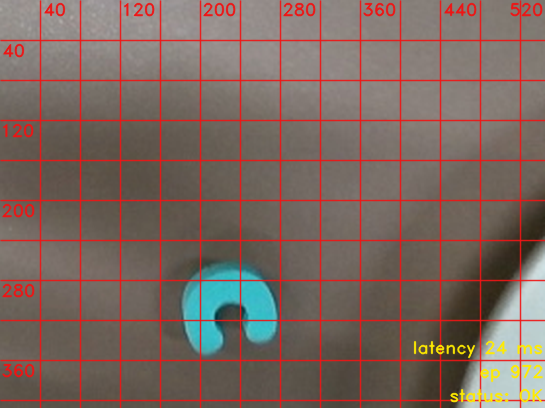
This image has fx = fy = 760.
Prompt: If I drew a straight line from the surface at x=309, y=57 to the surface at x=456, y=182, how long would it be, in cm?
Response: 5.4cm

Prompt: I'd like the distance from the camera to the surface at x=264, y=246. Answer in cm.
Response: 20.7cm

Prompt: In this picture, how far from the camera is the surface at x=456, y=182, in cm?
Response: 21.5cm

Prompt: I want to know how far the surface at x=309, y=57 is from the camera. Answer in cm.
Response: 19.9cm

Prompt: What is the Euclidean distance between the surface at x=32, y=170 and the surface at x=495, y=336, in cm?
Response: 12.8cm

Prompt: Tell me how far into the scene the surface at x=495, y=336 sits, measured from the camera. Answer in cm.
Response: 20.9cm

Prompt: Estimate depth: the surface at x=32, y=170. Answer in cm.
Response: 19.0cm

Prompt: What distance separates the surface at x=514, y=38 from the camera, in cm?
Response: 21.0cm

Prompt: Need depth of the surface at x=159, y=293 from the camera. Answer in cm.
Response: 20.4cm

